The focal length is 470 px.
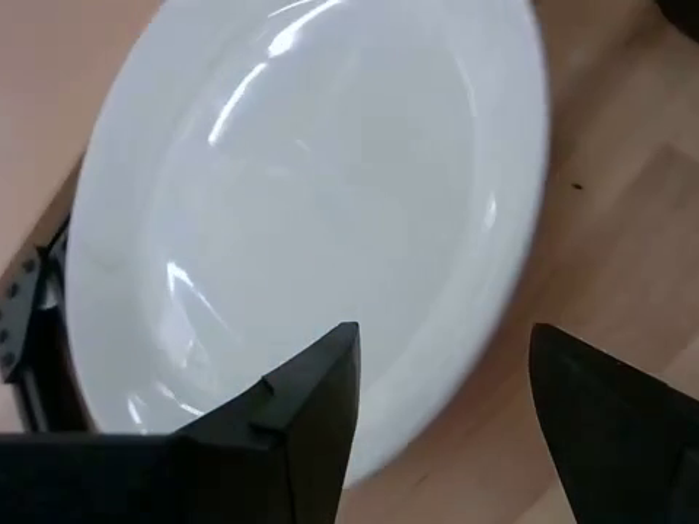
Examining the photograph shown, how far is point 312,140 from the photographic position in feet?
0.685

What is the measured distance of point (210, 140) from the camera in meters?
0.239

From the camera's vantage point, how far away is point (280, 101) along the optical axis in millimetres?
222

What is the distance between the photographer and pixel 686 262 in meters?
0.132

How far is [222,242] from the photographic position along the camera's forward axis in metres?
0.223

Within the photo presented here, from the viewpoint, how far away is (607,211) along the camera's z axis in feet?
0.485

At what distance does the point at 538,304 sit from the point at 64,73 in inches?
17.09

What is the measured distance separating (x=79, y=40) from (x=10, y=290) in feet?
0.764

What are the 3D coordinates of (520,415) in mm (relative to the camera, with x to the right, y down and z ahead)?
(56, 50, 148)

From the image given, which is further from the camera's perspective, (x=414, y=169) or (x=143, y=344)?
(x=143, y=344)

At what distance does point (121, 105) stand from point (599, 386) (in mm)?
249

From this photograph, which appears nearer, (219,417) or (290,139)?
(219,417)

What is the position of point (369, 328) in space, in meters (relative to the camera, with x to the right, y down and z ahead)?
(0.007, 0.024, 0.172)

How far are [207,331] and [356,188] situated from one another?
0.092m

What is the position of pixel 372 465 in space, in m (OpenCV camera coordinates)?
(0.007, 0.060, 0.138)

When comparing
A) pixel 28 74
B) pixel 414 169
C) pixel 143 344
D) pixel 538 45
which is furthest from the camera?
pixel 28 74

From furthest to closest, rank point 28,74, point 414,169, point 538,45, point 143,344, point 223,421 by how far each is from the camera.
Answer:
point 28,74, point 143,344, point 414,169, point 538,45, point 223,421

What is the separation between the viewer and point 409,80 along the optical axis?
0.184 m

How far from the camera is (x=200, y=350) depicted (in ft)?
0.701

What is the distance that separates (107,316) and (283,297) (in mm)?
91

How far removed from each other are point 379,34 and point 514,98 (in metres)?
0.081

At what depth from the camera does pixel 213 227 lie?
0.228 meters

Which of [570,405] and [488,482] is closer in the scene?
[570,405]
